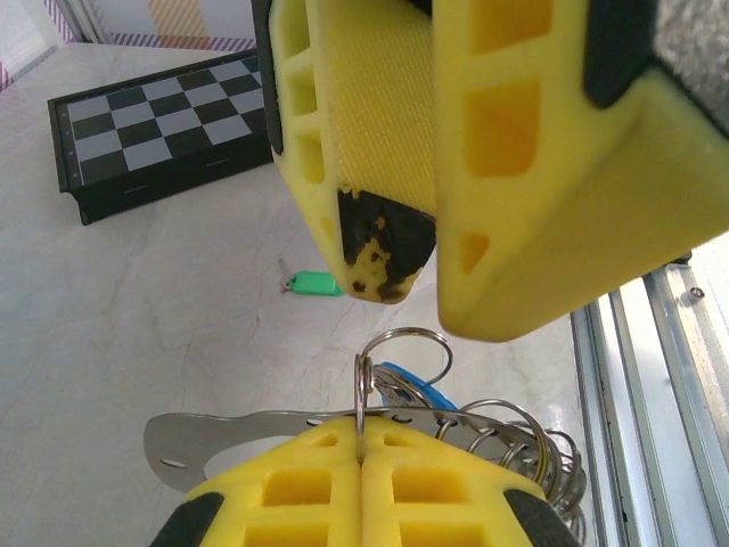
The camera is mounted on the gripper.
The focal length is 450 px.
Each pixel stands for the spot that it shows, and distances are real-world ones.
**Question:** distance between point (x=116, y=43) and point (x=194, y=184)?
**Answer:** 49.9 cm.

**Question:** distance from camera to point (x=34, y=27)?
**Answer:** 66.2 cm.

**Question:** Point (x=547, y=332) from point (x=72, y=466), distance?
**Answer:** 33.4 cm.

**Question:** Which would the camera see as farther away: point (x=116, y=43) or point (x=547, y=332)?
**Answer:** Point (x=116, y=43).

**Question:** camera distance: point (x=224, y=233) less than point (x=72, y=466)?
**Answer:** No.

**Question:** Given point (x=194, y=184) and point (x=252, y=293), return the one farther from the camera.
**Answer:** Point (x=194, y=184).

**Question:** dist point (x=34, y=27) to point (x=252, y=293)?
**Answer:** 62.8 cm.

